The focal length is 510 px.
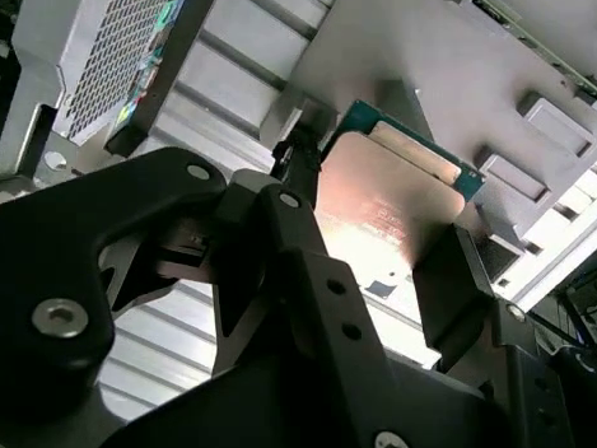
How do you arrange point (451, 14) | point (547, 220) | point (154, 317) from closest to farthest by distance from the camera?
point (451, 14) < point (547, 220) < point (154, 317)

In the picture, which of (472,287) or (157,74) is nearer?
(472,287)

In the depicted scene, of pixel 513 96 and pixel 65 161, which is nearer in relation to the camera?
pixel 65 161

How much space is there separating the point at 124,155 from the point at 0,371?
284 millimetres

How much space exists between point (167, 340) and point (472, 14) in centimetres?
37.2

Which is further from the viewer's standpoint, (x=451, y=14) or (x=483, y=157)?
(x=483, y=157)

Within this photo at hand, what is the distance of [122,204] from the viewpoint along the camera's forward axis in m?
0.09

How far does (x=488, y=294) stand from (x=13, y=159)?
199 millimetres

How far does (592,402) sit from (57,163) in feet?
0.69

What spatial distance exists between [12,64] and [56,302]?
0.32m

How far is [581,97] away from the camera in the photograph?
323 mm

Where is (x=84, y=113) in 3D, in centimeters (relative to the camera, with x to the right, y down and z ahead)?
(-10.1, -5.2, 24.8)

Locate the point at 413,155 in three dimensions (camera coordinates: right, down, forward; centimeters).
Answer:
(3.3, -1.9, 14.2)

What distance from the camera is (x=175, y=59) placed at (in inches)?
13.00

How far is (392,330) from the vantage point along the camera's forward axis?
17.84 inches

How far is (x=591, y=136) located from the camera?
0.33m

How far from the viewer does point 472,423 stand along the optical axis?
8.2 centimetres

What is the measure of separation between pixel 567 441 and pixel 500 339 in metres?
0.03

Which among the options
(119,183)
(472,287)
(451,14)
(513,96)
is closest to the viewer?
(119,183)

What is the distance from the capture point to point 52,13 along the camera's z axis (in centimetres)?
17.4

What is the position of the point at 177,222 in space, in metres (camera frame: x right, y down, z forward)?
(-0.024, 0.000, 0.105)

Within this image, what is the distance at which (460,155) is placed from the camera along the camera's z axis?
0.36 m

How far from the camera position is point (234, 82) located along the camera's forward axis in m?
0.35
